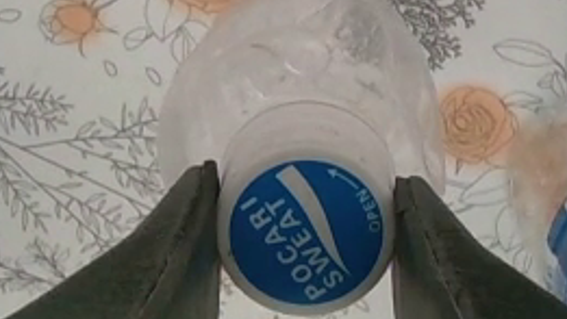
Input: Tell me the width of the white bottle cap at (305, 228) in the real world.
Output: Approx. 0.03m
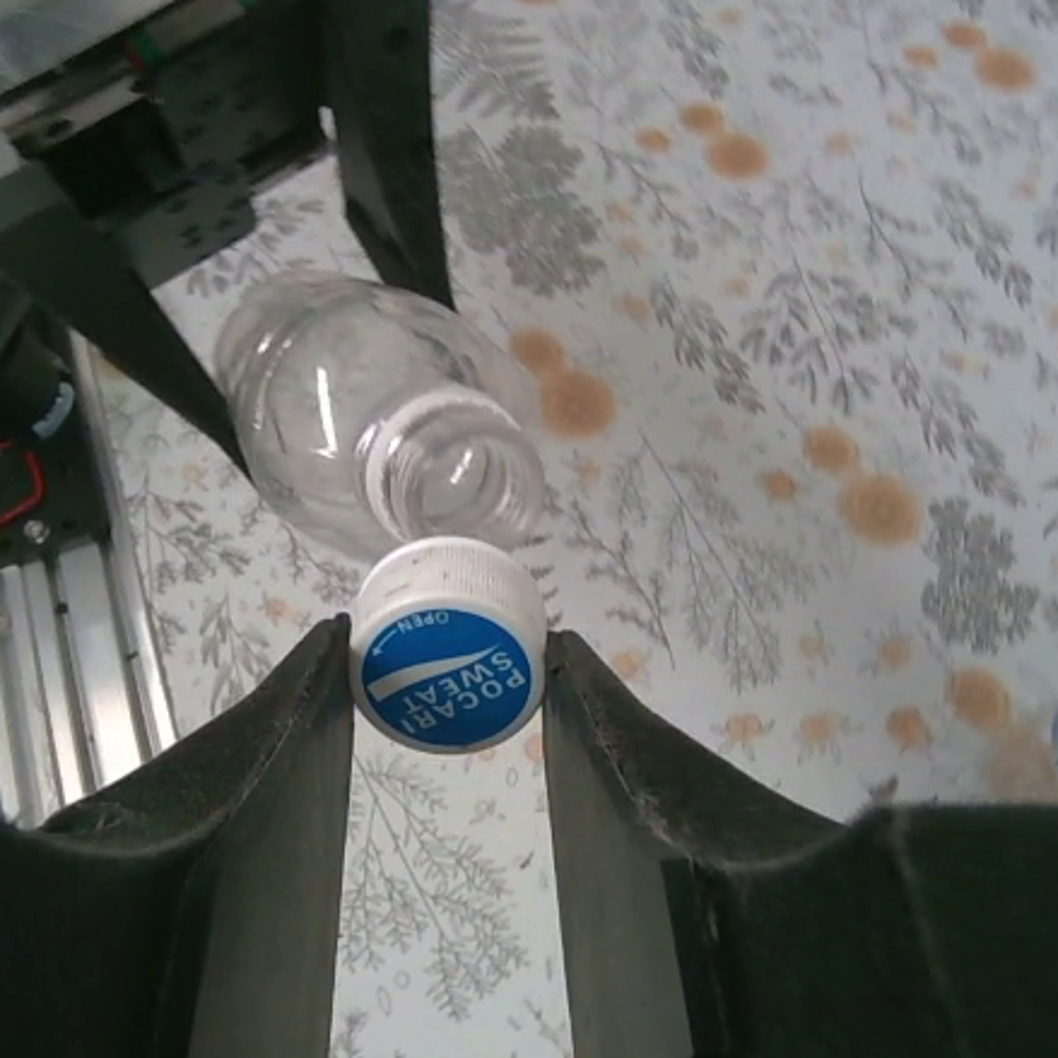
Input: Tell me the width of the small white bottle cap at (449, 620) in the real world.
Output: Approx. 0.03m
